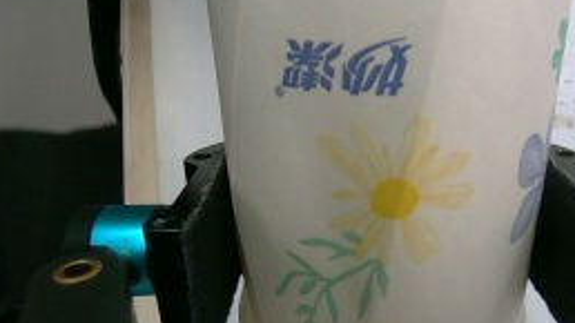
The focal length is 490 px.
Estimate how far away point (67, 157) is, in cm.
31.7
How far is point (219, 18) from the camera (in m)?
0.07
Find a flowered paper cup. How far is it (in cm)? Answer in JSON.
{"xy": [393, 179], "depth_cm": 7.4}
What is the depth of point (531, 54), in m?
0.07
